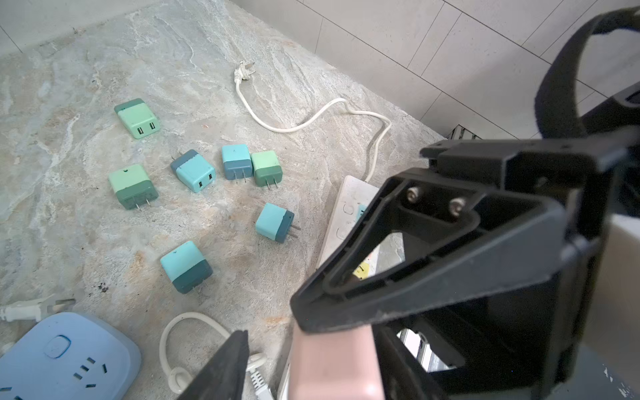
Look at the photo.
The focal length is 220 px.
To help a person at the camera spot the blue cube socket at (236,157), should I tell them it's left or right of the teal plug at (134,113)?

right

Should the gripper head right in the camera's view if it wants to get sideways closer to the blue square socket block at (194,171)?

no

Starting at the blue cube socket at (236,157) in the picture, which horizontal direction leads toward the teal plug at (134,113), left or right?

left

